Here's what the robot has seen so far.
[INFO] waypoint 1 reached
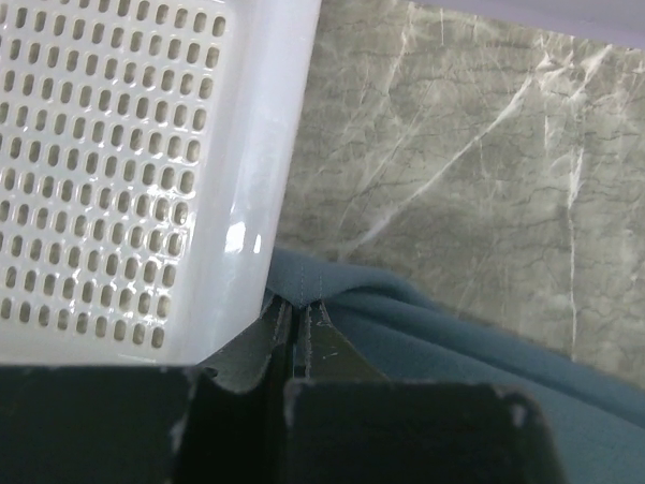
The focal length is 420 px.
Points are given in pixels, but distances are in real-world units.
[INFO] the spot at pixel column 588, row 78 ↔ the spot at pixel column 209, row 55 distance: 19.7 centimeters
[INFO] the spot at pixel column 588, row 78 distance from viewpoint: 22.2 centimeters
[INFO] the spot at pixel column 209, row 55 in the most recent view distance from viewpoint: 20.9 centimeters
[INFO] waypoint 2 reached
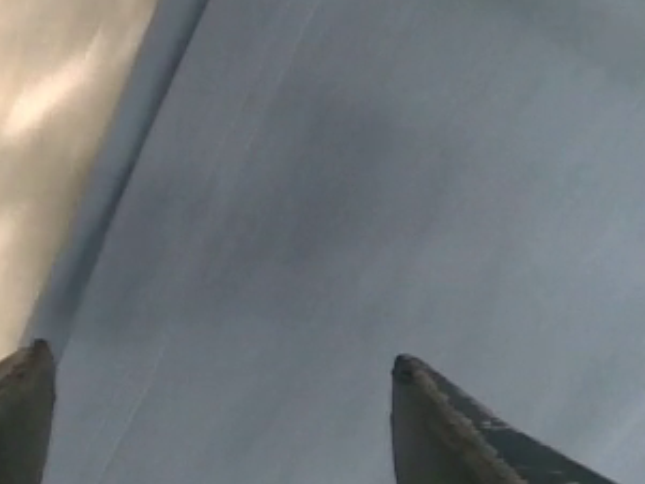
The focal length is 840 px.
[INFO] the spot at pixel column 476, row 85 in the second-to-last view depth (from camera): 22.0 centimeters
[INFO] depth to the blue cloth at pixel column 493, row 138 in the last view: 21.0 centimeters
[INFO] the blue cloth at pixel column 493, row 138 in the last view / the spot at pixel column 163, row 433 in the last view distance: 11.1 centimeters
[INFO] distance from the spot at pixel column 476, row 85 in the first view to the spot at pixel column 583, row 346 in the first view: 14.9 centimeters
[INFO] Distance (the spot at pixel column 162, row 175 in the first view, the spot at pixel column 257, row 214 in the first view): 11.1 centimeters
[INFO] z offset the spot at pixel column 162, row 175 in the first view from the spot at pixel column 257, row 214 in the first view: 8.9 centimeters
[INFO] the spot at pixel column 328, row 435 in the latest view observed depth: 22.7 centimeters
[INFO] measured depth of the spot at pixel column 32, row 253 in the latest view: 18.6 centimeters
